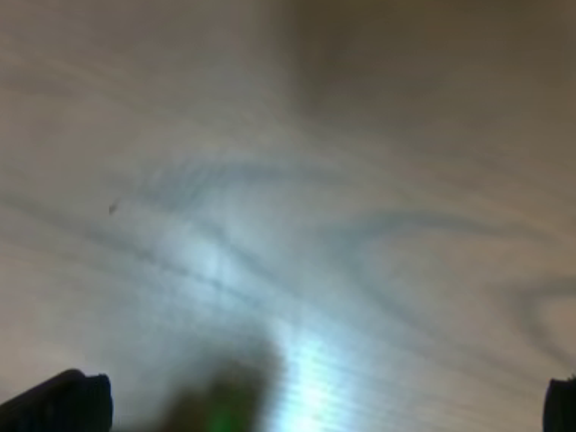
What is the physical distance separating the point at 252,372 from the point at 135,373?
0.07 meters

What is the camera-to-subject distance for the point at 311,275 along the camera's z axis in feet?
0.91

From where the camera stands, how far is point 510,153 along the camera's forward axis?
0.843 feet

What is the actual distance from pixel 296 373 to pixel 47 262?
0.15 m

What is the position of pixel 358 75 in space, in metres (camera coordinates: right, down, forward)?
(0.037, -0.073, 0.253)

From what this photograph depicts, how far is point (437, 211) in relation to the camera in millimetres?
266

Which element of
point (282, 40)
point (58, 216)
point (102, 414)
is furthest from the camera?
point (58, 216)

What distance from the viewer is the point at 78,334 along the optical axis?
0.29m

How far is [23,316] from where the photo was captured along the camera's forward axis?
29.2 centimetres

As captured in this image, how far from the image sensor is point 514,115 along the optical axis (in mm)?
253

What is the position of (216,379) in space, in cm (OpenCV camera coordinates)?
(-4.2, 9.7, 29.5)

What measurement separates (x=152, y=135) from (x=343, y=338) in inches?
6.08

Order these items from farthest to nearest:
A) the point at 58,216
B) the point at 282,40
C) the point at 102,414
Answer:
the point at 58,216 → the point at 282,40 → the point at 102,414

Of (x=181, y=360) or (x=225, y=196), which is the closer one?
(x=225, y=196)

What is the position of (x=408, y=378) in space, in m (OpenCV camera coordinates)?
(0.073, 0.097, 0.288)

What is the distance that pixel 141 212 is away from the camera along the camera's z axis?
0.28 meters

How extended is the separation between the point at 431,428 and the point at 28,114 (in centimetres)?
29.0

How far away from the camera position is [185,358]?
0.29 metres

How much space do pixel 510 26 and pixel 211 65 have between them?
0.505 ft

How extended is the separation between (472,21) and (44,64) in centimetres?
21.8

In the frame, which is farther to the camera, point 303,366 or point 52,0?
point 303,366

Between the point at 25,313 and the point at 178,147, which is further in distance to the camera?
the point at 25,313

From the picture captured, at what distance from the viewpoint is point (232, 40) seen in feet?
0.83
